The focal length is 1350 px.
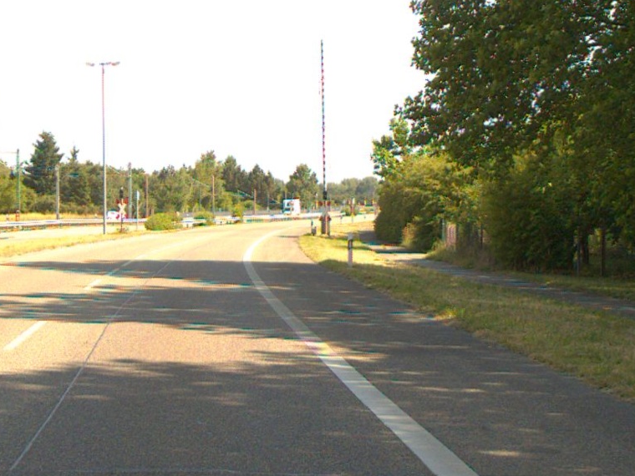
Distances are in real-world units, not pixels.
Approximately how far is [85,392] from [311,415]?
2.14 m

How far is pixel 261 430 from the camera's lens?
9.63m

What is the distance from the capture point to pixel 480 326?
731 inches

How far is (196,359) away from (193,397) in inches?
121

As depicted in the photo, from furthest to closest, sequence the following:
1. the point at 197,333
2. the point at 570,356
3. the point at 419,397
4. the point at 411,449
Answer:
the point at 197,333 > the point at 570,356 > the point at 419,397 > the point at 411,449

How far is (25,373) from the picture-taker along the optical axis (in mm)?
12558

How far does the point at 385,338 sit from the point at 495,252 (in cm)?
3087

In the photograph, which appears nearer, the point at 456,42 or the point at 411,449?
the point at 411,449

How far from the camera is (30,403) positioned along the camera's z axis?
1055 cm

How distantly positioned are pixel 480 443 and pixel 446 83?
26.4 metres

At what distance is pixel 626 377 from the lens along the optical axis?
40.8 ft

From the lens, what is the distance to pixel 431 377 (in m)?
13.1

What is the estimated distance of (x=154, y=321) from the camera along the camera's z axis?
19.1 meters

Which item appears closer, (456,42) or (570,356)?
(570,356)

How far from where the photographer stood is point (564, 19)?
1209 inches

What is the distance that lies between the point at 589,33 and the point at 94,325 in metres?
16.4

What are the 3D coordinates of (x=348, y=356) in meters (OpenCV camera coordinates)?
(0.34, 1.23, 14.79)

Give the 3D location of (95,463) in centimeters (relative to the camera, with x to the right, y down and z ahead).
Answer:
(-136, 131, 819)

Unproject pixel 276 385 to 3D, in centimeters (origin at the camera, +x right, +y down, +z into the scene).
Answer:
(-37, 126, 1207)

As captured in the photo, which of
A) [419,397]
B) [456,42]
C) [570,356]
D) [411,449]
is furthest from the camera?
[456,42]

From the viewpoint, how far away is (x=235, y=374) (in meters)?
13.0

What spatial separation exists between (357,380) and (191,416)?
2.81 meters

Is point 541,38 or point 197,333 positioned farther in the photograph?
point 541,38
